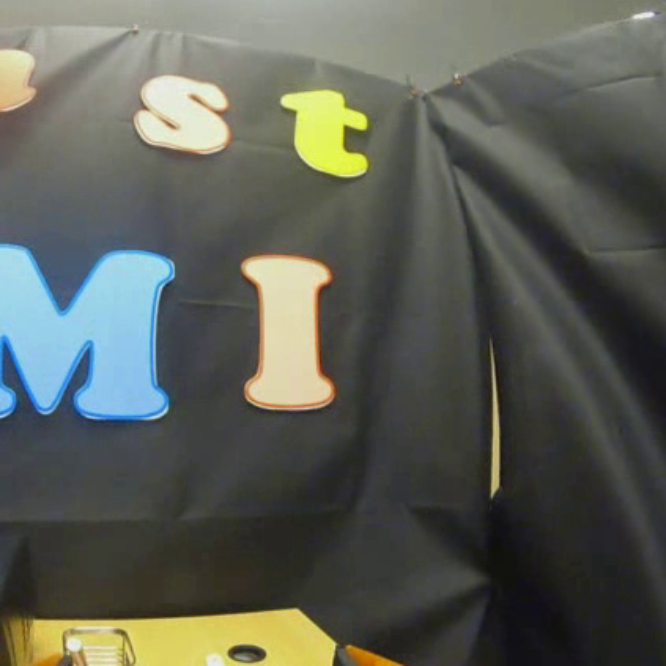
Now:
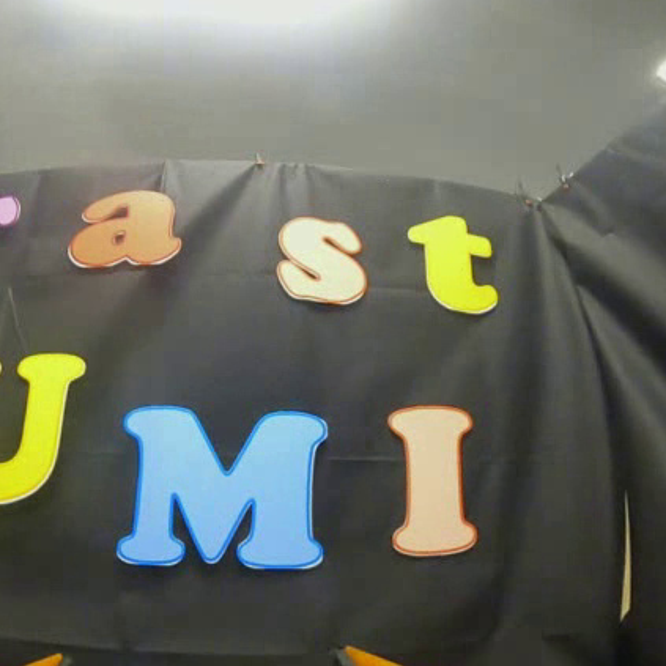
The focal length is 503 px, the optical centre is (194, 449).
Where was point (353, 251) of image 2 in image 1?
[219, 108]
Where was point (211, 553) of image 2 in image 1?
[45, 402]
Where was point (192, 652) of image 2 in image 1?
[28, 520]
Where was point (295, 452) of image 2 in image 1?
[138, 292]
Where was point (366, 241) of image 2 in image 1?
[234, 101]
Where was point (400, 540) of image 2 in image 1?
[252, 392]
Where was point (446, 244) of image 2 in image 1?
[320, 114]
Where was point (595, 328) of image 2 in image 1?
[470, 206]
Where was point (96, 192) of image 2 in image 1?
out of view
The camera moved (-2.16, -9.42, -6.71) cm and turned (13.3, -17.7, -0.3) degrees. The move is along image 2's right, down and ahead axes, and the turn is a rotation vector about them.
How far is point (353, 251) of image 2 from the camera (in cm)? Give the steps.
Same point in image 1: (219, 108)
Lens distortion: too large to triangulate
Depth by eye ≈ 89.9 cm
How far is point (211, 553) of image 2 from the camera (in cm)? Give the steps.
Same point in image 1: (45, 402)
Lens distortion: too large to triangulate
Depth by eye ≈ 79.9 cm
